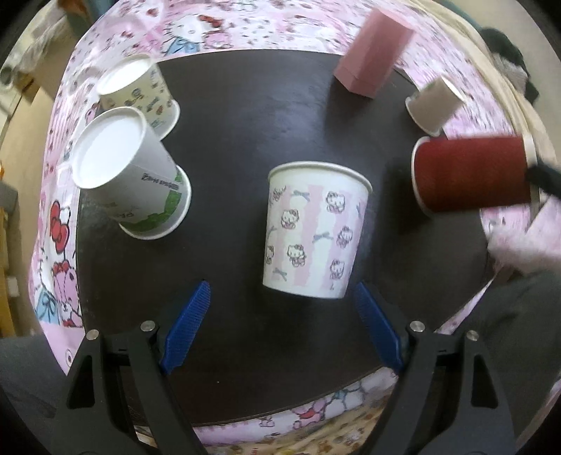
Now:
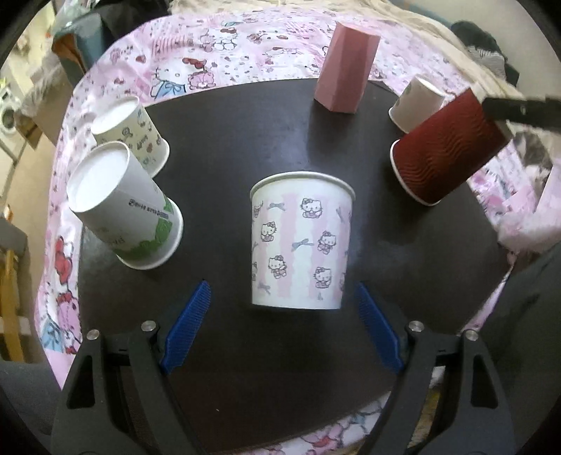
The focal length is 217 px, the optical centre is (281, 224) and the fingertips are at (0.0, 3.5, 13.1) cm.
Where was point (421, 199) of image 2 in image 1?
[427, 207]
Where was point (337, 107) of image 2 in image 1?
[356, 89]
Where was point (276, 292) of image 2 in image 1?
[292, 279]
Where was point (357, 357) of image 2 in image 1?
[348, 341]
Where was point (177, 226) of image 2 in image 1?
[185, 196]
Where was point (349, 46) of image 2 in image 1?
[382, 34]
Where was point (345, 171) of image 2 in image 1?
[359, 159]
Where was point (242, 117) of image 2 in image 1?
[258, 85]
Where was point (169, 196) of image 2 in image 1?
[178, 164]
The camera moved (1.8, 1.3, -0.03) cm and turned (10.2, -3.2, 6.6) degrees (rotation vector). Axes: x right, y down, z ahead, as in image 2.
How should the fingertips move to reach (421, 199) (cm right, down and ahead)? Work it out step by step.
Same point in image 1: (427, 207)
Lens distortion: too large to triangulate
Depth ~ 19.4 cm
Right of the camera ~ 14.8 cm
Down from the camera ~ -2.7 cm
From the fingertips = (right, down, depth) - fingertips = (14.8, -2.7, 19.4) - (0.0, 3.5, 13.1) = (14.8, -6.2, 6.3) cm
Between the fingers? no
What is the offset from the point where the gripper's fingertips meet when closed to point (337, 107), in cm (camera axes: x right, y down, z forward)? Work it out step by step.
Same point in image 1: (356, 89)
Lens distortion: too large to triangulate
Depth ~ 24.7 cm
Right of the camera ~ 7.2 cm
Down from the camera ~ -15.3 cm
From the fingertips = (right, down, depth) - fingertips = (7.2, -15.3, 24.7) - (0.0, 3.5, 13.1) = (7.2, -18.8, 11.6) cm
Between the fingers? no
